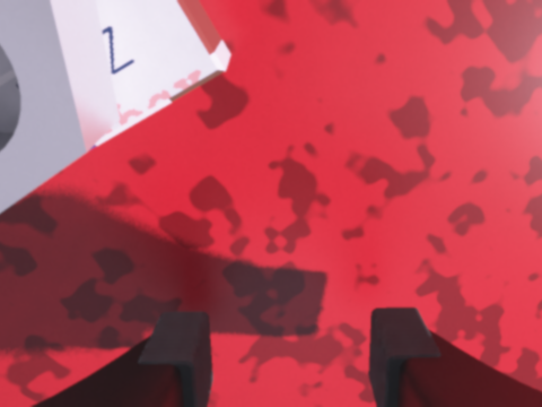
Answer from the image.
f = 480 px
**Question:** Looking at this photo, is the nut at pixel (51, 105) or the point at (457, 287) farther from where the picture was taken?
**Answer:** the point at (457, 287)

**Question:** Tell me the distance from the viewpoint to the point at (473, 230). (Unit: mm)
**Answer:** around 113 mm

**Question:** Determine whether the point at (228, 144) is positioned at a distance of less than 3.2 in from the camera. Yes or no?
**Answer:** no

